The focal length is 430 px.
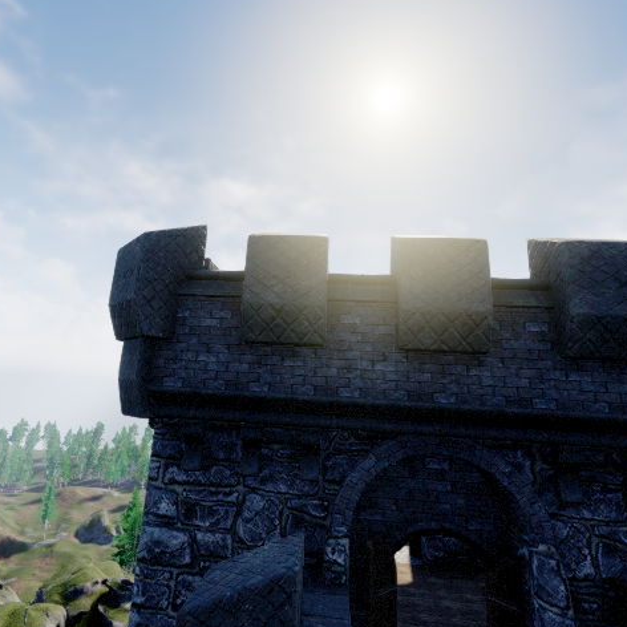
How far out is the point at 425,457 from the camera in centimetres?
831

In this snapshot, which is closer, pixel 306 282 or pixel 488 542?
pixel 306 282

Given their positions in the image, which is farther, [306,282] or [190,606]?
[306,282]

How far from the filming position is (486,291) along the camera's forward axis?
6.81m

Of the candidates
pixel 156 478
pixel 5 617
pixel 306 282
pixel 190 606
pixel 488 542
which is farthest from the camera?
pixel 5 617

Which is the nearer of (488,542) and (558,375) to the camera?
(558,375)

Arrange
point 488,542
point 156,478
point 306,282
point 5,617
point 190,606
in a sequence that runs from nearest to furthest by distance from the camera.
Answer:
point 190,606, point 306,282, point 156,478, point 488,542, point 5,617

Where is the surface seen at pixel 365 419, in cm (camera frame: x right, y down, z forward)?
(82, 170, 714)

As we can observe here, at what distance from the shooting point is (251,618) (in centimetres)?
455

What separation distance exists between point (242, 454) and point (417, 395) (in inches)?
121

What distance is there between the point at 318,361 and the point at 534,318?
360 cm

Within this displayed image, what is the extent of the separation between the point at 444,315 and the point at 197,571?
5.70 metres

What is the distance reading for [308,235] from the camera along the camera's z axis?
7126 mm

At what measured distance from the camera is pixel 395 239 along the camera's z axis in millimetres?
7681

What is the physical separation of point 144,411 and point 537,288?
6.90 metres

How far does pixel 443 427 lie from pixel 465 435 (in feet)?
1.14

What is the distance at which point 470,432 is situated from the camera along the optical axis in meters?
6.99

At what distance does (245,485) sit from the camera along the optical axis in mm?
7320

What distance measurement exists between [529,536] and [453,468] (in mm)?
1470

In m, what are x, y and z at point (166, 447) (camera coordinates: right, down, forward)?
(-2.59, 2.32, 7.47)

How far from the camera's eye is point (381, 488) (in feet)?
27.0

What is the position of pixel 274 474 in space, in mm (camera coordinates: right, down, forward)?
(-689, 2690, 7338)

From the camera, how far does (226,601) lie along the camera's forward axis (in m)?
4.59
